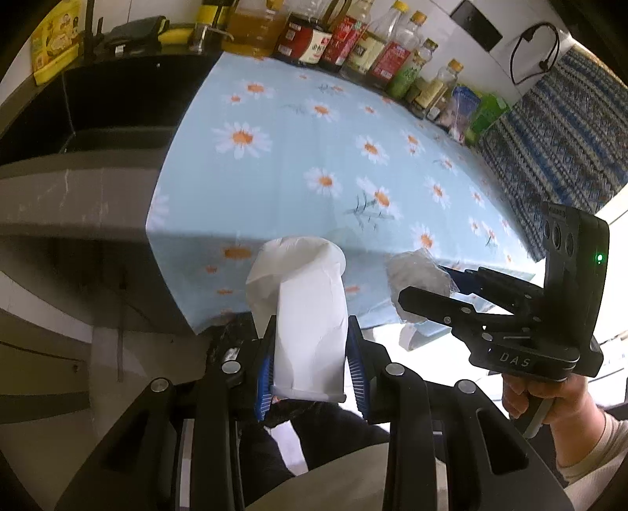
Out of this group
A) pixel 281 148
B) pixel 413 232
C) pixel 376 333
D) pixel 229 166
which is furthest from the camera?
pixel 376 333

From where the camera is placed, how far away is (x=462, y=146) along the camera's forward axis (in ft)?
1.920

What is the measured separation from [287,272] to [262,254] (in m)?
0.026

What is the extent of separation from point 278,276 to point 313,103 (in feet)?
1.066

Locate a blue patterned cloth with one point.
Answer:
(568,137)

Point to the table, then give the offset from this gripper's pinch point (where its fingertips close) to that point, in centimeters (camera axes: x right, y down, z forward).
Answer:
(347,137), offset (4.5, -21.0, 17.7)

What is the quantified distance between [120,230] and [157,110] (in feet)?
1.354

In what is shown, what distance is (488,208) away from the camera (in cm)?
45.1

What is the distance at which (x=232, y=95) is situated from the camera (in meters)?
0.256

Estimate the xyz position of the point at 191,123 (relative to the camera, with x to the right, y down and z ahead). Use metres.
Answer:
(-0.136, -0.153, 0.209)

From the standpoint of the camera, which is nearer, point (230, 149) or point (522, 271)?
point (230, 149)

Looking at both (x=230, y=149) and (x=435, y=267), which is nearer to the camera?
(x=435, y=267)

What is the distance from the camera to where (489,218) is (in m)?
0.426

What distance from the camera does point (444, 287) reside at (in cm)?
16.6

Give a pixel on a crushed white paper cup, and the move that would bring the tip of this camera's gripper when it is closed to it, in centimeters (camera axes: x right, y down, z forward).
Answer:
(306,298), offset (-0.3, -2.0, -3.3)

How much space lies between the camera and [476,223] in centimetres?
37.6

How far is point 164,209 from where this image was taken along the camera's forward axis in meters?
0.164

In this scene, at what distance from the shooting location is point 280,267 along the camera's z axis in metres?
0.120

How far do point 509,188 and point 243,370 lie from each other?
0.895 metres

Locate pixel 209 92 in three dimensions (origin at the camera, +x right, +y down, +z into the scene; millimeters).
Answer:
(-142, -228, 243)
